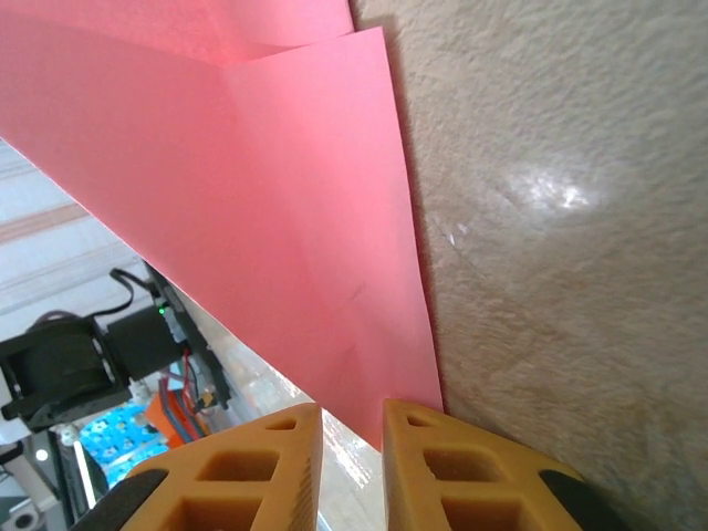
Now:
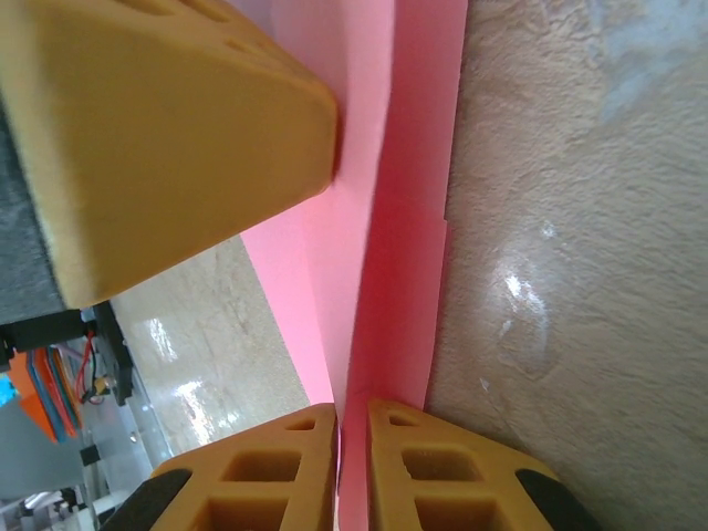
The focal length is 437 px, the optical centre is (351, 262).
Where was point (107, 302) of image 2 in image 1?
[191, 320]
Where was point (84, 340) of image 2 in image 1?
[183, 360]
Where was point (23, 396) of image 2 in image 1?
[167, 438]
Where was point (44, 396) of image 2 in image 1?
[183, 434]
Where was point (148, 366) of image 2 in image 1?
[226, 357]
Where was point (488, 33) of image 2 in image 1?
out of view
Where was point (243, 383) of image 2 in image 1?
hidden
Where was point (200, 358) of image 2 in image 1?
hidden
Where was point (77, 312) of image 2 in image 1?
[170, 335]
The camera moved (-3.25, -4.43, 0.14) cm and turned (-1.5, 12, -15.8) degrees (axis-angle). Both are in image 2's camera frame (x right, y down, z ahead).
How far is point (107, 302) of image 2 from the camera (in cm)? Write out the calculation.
Match in image 1: (191, 320)
Lens distortion: small
Corrected for the turn = (191, 320) rotated by (1.5, -12, 15.8) degrees = (69, 250)
Parallax in y = 250 - 302 = -52 px
Pixels from centre = 250 - 262 = -12 px
Depth = (focal length · move down - pixels from centre · move ahead) / parallax = (437 · (-4.43) - (-12) · 0.14) / (-52) = (-1935.91 - (-1.68)) / (-52) = -1934.23 / (-52) = 37.2 cm
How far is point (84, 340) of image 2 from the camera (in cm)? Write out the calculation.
Match in image 1: (183, 360)
Lens distortion: small
Corrected for the turn = (183, 360) rotated by (1.5, -12, 15.8) degrees = (47, 291)
Parallax in y = 291 - 340 = -49 px
Pixels from centre = 291 - 262 = 29 px
Depth = (focal length · move down - pixels from centre · move ahead) / parallax = (437 · (-4.43) - 29 · 0.14) / (-49) = (-1935.91 - 4.06) / (-49) = -1939.97 / (-49) = 39.6 cm
